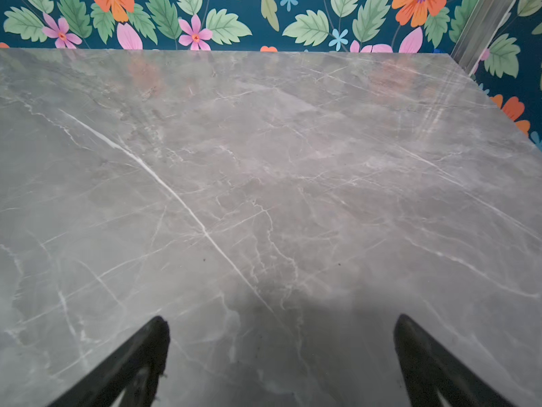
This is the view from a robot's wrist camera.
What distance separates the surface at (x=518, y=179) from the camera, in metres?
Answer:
0.20
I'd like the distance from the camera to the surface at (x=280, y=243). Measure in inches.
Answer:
7
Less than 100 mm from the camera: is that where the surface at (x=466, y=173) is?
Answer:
No
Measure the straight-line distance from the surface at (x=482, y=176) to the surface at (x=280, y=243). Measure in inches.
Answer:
8
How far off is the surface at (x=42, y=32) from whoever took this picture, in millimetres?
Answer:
406
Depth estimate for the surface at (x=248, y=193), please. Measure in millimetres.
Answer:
202
